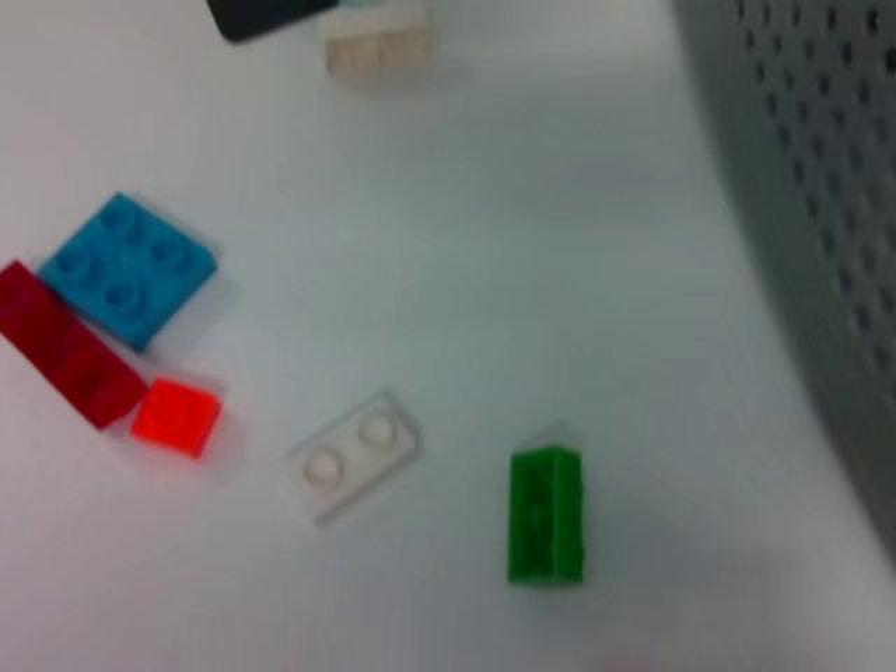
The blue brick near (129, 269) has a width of 3 cm.
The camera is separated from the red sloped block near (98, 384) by 21 cm.
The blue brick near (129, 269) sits 22 cm from the camera.
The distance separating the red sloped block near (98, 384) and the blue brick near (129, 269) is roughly 3 cm.
